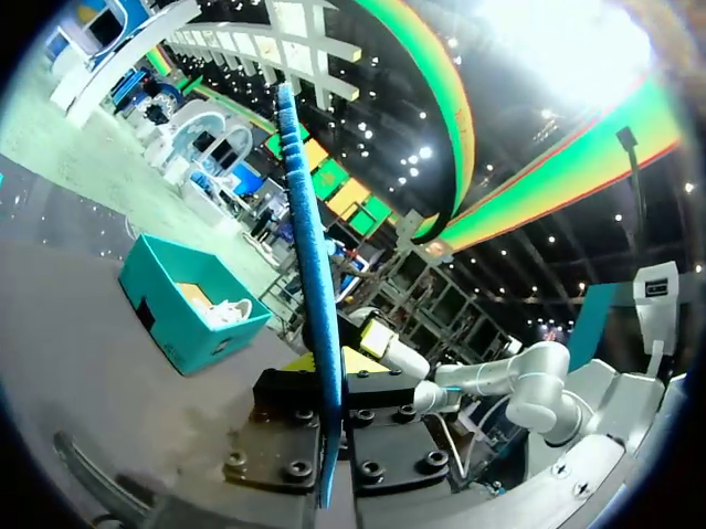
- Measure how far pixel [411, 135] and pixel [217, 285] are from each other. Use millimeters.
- Around 5474 millimeters, point to point.
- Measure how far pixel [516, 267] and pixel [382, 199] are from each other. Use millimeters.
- Around 4458 millimeters, point to point.
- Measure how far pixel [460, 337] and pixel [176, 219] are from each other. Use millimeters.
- Around 4609 millimeters, point to point.
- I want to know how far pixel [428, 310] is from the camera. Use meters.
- Roughly 2.402 meters.
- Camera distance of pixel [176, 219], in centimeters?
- About 314.4 centimeters.
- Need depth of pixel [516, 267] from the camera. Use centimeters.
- About 521.0 centimeters from the camera.
